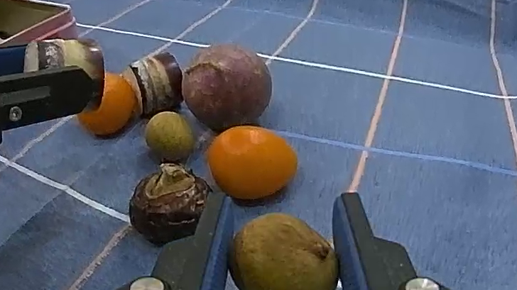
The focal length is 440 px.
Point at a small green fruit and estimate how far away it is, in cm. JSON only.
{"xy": [169, 137], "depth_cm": 21.8}
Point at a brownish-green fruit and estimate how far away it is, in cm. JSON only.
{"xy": [283, 266], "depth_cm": 9.9}
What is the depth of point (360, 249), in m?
0.092
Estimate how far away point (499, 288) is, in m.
0.151
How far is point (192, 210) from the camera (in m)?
0.174
